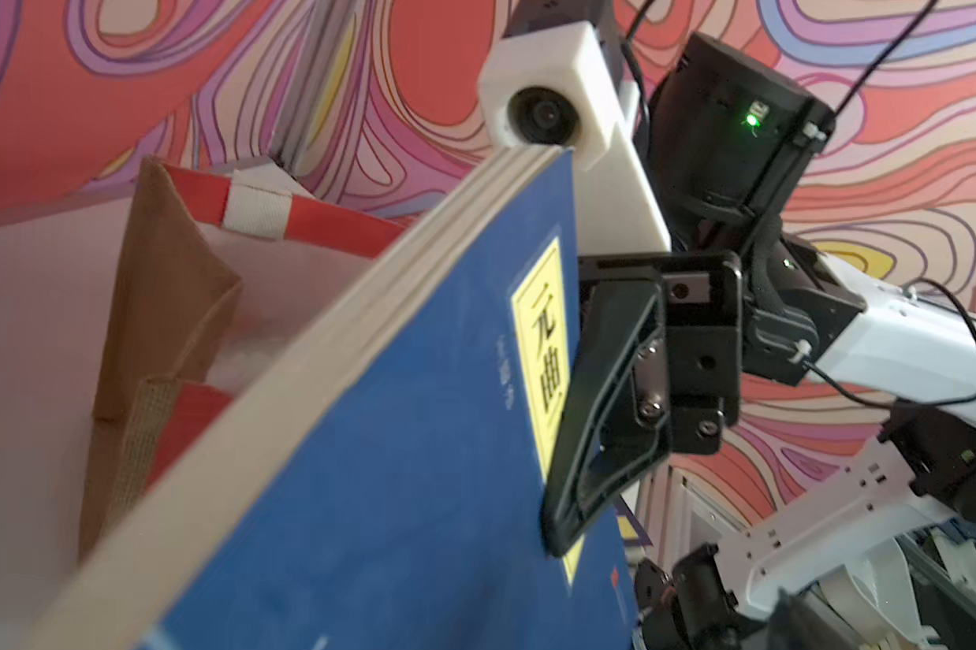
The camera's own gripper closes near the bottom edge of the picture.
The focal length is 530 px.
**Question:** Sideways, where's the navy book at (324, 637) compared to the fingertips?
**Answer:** The horizontal offset in the image from the tool tip to the navy book at (324, 637) is 0.026 m left.

